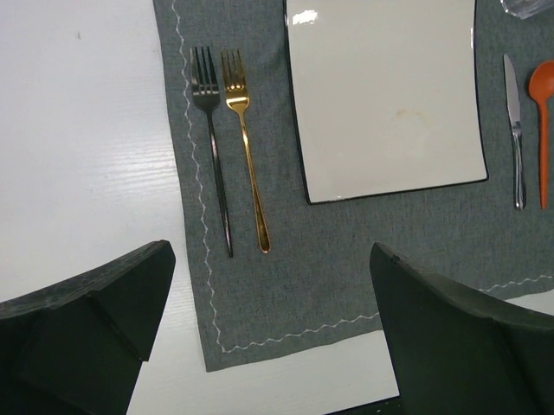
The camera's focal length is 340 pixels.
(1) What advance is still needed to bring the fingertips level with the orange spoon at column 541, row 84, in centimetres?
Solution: The orange spoon at column 541, row 84 lies ahead of the gripper tips, along the gripper axis, by 29.2 cm.
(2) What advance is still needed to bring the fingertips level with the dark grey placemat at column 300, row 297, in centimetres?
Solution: The dark grey placemat at column 300, row 297 lies ahead of the gripper tips, along the gripper axis, by 8.4 cm.
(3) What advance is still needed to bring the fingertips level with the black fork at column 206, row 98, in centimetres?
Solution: The black fork at column 206, row 98 lies ahead of the gripper tips, along the gripper axis, by 23.0 cm.
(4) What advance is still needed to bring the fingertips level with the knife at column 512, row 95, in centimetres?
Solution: The knife at column 512, row 95 lies ahead of the gripper tips, along the gripper axis, by 28.7 cm.
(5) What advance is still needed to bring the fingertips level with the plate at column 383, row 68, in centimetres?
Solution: The plate at column 383, row 68 lies ahead of the gripper tips, along the gripper axis, by 27.6 cm.
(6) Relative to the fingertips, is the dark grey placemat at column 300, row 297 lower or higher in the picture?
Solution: The dark grey placemat at column 300, row 297 is lower in the picture.
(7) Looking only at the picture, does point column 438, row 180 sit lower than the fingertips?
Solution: No.
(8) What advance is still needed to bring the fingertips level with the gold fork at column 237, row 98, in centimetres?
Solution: The gold fork at column 237, row 98 lies ahead of the gripper tips, along the gripper axis, by 23.5 cm.
